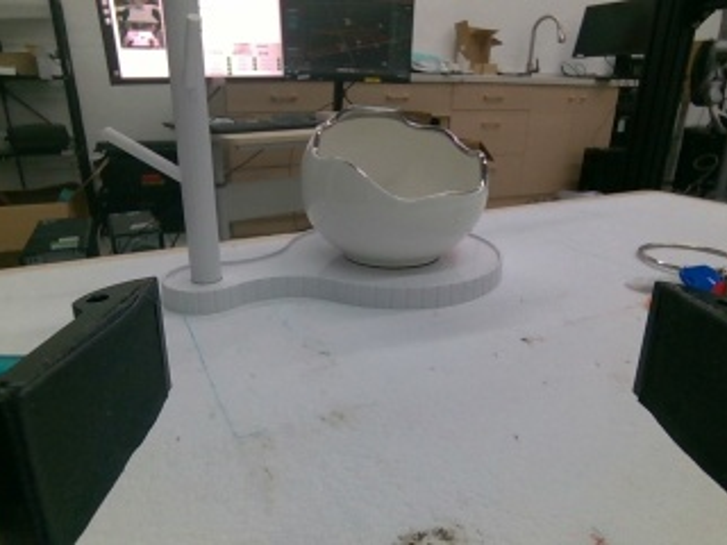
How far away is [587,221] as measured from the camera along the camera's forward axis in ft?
1.764

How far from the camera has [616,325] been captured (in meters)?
0.306

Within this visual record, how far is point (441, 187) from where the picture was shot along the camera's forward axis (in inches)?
15.34

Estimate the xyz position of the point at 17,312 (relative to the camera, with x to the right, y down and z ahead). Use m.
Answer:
(-0.223, 0.026, 0.310)

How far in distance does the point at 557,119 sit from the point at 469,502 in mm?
3485

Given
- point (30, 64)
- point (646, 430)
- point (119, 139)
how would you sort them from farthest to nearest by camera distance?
point (30, 64) > point (119, 139) > point (646, 430)

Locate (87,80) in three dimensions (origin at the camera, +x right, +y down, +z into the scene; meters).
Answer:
(-1.481, -1.030, 2.593)

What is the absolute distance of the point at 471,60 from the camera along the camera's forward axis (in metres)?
3.013

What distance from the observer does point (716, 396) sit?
7.5 cm

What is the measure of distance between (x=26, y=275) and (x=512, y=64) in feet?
11.064

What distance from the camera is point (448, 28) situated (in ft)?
9.777

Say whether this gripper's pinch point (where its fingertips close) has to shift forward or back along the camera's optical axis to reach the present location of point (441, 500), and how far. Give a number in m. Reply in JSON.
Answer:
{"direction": "forward", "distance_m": 0.062}

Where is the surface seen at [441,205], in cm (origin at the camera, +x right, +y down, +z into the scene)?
(5.0, -4.3, 31.7)

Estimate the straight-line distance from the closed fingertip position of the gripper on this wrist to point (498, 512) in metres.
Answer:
0.103

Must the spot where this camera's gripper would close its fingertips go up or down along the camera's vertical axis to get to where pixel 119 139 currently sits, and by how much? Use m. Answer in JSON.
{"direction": "up", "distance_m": 0.085}

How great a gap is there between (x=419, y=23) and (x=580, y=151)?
1.421 metres

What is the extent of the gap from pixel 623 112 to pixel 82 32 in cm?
339.0

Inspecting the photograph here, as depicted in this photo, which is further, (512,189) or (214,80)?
(512,189)

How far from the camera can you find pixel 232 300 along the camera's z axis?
1.055 feet

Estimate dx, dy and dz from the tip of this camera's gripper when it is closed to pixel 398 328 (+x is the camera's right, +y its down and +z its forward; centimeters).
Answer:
(1.4, 2.6, 18.4)

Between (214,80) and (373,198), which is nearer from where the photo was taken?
(373,198)

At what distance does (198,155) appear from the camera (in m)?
0.297

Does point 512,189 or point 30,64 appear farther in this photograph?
point 512,189

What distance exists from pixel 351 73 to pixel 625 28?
2149mm

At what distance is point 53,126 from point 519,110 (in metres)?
2.660

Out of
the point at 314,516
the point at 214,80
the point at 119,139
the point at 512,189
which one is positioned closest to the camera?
the point at 314,516

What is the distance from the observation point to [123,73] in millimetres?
1448
